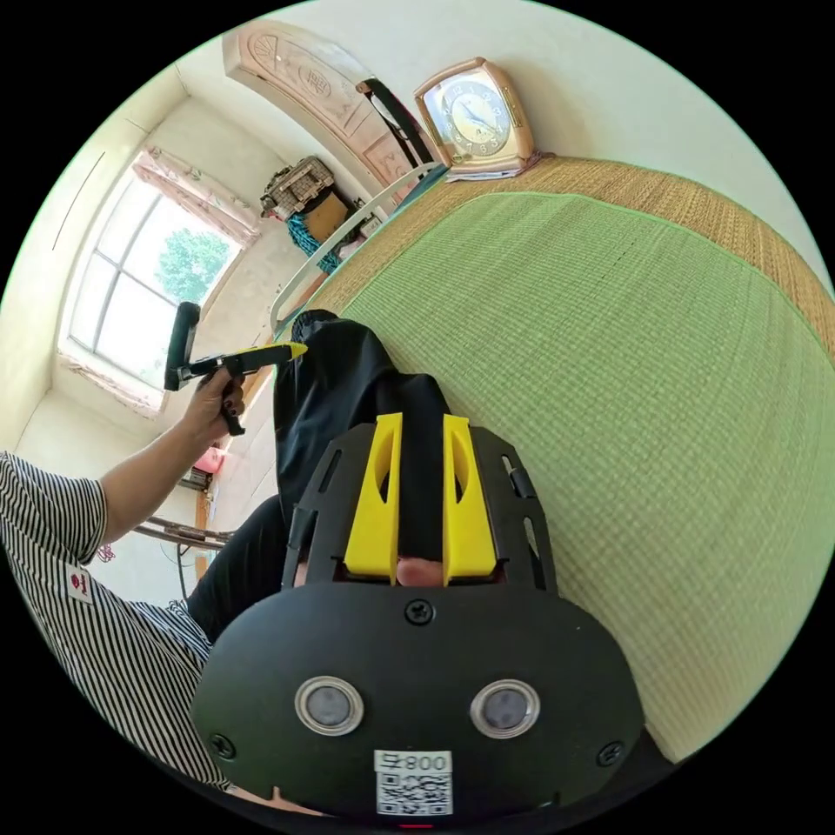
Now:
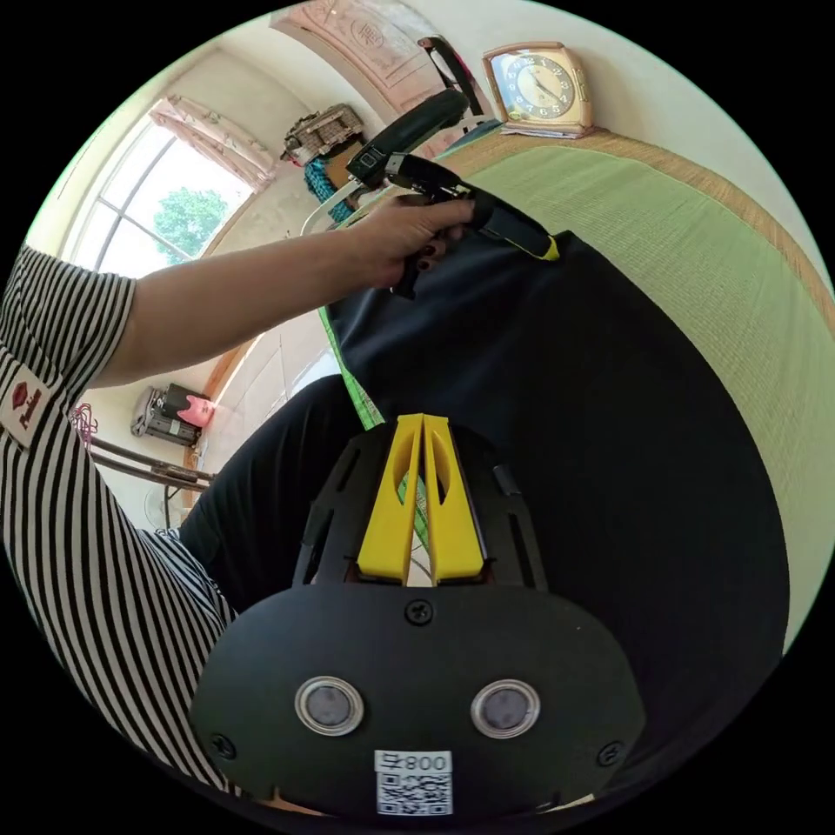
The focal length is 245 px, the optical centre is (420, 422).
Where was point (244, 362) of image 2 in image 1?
[249, 412]
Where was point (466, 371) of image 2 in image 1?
hidden
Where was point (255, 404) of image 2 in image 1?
[259, 455]
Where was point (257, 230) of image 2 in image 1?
[250, 284]
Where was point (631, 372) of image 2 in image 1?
hidden
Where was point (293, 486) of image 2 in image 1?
[260, 577]
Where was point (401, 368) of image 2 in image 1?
hidden
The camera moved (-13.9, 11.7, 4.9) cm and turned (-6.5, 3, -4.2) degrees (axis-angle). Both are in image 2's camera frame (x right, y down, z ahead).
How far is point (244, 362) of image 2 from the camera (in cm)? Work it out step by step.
In image 1: (249, 412)
Lens distortion: too large to triangulate
Depth ~ 211.0 cm
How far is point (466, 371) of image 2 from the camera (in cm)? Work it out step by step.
In image 1: hidden, so can't triangulate
Depth ~ 21.1 cm
